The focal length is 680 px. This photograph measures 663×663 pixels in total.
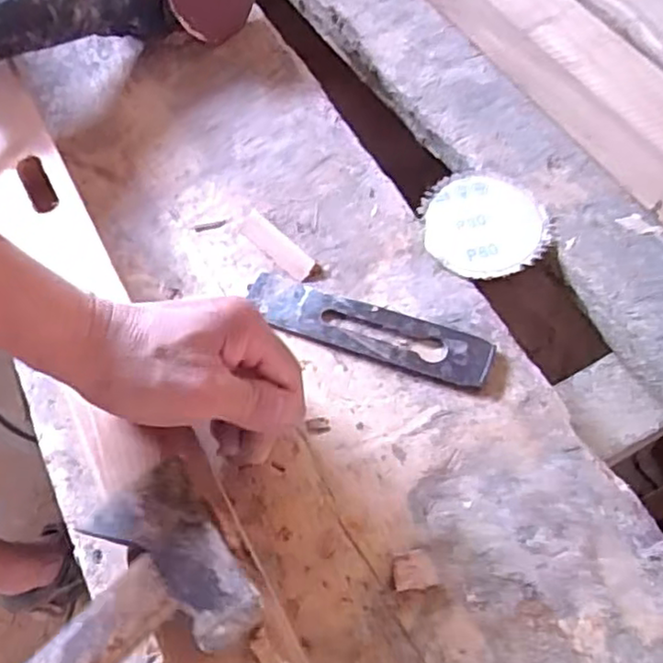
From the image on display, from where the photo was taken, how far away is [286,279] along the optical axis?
486 millimetres

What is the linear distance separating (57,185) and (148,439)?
0.733 ft

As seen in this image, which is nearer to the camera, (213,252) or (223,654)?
(223,654)

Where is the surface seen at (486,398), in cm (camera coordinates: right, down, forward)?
(9.9, 4.3, 43.2)

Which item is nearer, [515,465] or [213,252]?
[515,465]

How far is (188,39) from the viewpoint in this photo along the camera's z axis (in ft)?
2.103

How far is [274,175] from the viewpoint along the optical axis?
548 millimetres

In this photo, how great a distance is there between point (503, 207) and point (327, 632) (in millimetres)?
322

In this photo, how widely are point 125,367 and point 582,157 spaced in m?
0.388

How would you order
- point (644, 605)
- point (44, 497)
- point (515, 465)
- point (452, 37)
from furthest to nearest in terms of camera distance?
point (44, 497) > point (452, 37) > point (515, 465) > point (644, 605)

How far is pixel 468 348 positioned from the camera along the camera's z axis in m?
0.446

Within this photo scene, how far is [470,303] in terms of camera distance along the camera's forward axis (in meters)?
0.472

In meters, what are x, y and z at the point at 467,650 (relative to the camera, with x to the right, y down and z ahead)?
(0.073, 0.172, 0.365)

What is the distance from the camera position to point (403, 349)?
1.483ft

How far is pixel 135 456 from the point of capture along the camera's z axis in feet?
1.201

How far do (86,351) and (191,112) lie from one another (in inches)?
13.18

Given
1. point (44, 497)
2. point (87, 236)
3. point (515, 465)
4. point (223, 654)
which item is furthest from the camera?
point (44, 497)

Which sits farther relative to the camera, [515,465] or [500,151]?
[500,151]

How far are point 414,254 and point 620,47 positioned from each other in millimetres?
227

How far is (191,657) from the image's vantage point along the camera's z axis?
320 mm

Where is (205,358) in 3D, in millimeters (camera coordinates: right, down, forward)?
(-61, 13, 329)

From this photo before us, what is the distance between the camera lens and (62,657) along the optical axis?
0.305 m

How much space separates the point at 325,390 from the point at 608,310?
0.670ft
